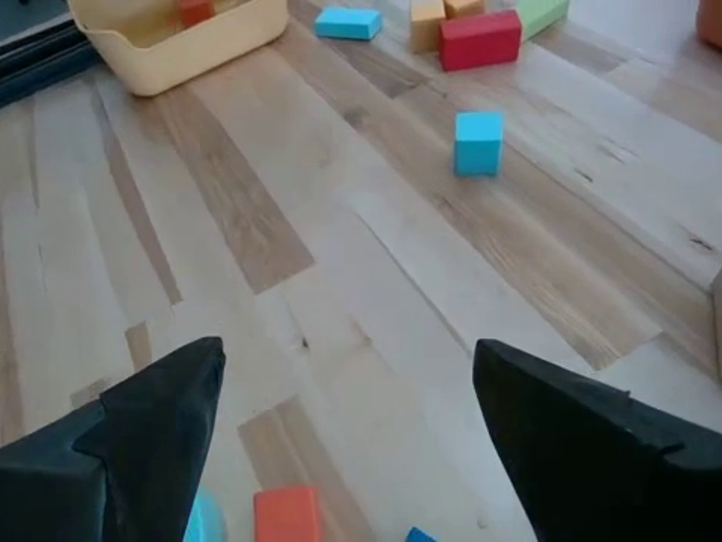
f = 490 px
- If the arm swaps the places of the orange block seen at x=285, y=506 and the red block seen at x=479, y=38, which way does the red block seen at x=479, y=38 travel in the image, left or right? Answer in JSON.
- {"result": "left"}
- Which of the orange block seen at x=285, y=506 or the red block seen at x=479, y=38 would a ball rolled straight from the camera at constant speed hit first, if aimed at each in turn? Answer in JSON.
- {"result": "the orange block"}
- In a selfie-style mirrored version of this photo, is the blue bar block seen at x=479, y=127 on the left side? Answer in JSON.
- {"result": "yes"}
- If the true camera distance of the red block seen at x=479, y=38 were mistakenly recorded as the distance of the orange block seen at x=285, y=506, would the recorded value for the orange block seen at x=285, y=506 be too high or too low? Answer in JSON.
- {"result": "too high"}
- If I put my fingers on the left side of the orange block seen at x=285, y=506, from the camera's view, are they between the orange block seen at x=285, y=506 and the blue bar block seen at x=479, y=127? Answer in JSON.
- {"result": "no"}
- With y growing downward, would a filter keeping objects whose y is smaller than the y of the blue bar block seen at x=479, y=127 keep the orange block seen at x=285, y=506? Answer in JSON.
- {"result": "no"}
